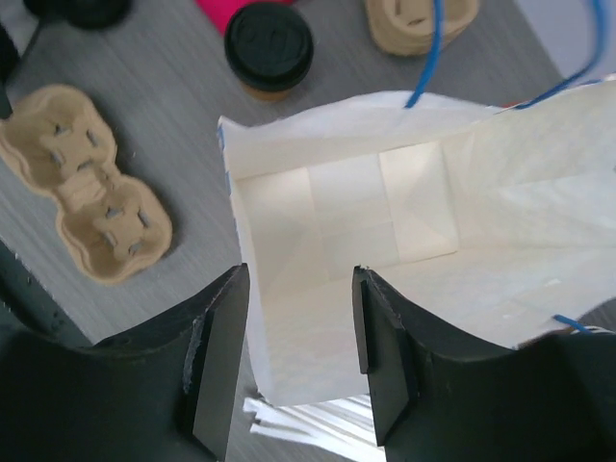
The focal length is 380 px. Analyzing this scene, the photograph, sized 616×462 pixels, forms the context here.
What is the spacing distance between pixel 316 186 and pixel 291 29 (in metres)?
0.181

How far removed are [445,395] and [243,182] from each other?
16.72 inches

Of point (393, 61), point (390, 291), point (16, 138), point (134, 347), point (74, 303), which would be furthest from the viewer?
point (393, 61)

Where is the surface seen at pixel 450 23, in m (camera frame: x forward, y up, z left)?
(0.399, 0.221, -0.151)

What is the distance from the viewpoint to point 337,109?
20.2 cm

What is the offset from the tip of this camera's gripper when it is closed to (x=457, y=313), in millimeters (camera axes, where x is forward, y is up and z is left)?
(134, -44, -115)

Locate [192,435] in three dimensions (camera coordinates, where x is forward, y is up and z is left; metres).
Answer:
(0.079, -0.043, 0.025)

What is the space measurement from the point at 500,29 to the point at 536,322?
0.448 meters

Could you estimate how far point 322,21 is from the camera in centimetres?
47.0

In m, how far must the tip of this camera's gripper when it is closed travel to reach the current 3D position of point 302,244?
0.324

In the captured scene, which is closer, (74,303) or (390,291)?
(390,291)

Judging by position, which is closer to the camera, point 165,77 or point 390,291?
point 390,291

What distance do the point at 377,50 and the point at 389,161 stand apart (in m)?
0.143

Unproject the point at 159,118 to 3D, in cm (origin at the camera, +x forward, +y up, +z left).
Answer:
(44.3, 13.2, 17.7)

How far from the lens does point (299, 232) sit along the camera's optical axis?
18.59 inches

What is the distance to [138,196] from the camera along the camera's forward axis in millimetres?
414

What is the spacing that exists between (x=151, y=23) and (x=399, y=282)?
0.420m

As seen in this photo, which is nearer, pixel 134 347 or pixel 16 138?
pixel 134 347

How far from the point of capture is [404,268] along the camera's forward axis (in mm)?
481

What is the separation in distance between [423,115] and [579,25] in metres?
0.403

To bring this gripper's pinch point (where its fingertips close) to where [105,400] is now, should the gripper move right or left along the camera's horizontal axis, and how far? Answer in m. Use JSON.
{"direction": "left", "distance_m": 0.025}

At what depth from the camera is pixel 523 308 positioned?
256mm

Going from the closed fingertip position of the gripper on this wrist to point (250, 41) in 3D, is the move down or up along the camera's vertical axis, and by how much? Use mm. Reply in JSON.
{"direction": "up", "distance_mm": 197}

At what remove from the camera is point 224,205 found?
457 mm

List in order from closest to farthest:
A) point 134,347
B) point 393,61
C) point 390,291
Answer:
point 134,347
point 390,291
point 393,61

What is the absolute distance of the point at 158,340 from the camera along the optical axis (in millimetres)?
74

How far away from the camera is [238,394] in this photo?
46.5cm
